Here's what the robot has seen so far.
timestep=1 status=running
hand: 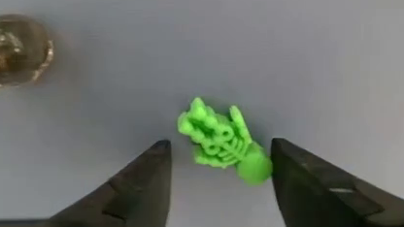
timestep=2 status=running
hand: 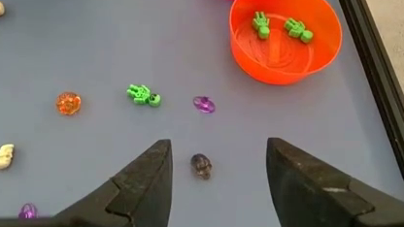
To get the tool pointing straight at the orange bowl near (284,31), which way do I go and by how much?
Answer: The offset is 0.103 metres to the right and 0.005 metres up.
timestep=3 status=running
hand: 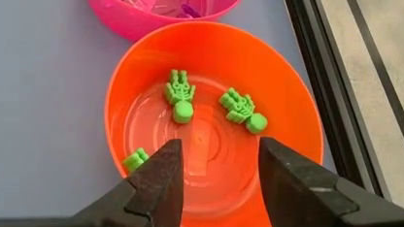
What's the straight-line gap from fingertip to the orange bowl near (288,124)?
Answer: 0.099 metres away.
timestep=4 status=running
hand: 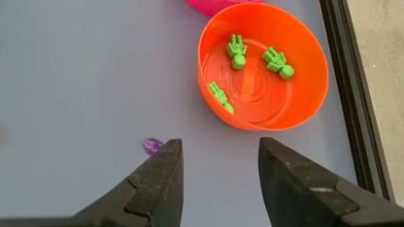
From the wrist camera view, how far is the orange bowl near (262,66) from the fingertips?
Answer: 0.220 metres, roughly.
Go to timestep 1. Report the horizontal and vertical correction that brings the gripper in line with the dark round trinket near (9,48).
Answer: The offset is 0.057 metres to the left and 0.041 metres up.
